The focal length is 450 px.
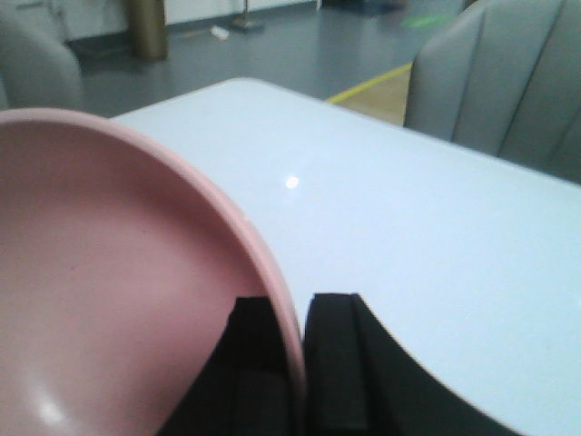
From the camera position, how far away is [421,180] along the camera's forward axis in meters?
0.57

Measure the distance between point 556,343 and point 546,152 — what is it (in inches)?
26.88

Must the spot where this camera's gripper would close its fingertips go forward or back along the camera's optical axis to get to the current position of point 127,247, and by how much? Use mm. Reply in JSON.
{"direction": "forward", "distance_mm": 31}

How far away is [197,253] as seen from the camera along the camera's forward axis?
0.14m

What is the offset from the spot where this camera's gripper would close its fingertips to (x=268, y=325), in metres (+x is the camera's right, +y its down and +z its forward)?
(-0.007, -0.006, -0.018)

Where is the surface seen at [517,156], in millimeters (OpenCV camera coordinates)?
(507, -112, 994)

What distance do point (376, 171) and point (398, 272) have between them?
186mm

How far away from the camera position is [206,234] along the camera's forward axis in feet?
0.45

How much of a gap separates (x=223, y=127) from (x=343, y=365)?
60.6 cm

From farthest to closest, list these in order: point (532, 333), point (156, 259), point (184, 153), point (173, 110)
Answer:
point (173, 110), point (184, 153), point (532, 333), point (156, 259)

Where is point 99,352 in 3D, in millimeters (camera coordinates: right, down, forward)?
(-65, 50, 156)

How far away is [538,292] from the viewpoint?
0.42m

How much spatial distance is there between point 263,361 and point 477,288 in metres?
0.39

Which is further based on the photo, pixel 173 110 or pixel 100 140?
pixel 173 110

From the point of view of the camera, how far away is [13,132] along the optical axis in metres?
0.12

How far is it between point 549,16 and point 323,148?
0.63 meters

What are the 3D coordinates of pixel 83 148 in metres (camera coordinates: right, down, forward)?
(-0.055, -0.016, 0.121)

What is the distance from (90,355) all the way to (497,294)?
372 millimetres

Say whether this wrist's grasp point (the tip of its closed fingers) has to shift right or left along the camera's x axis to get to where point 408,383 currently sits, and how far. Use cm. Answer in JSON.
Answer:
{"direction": "right", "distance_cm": 1.8}

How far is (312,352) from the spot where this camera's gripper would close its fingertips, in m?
0.03

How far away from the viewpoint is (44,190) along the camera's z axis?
0.434 ft

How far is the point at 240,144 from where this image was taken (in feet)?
2.05

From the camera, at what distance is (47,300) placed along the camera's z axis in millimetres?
151

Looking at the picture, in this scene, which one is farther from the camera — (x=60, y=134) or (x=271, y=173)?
(x=271, y=173)

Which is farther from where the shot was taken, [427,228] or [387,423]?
[427,228]

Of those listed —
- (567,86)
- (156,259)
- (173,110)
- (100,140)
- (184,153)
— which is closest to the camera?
(100,140)

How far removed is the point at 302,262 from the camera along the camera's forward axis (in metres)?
0.44
